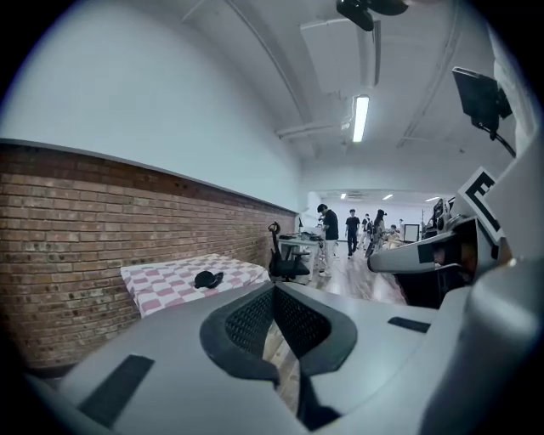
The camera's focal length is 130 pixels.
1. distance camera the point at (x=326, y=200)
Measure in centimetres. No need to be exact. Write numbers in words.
Five hundred ninety centimetres.
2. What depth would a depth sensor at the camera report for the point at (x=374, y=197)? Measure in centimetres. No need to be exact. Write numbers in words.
Four hundred ninety-two centimetres.
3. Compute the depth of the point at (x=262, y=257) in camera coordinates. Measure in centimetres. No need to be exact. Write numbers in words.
Two hundred eleven centimetres.
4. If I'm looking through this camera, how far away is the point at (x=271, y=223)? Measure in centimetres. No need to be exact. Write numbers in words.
Two hundred thirty-seven centimetres.
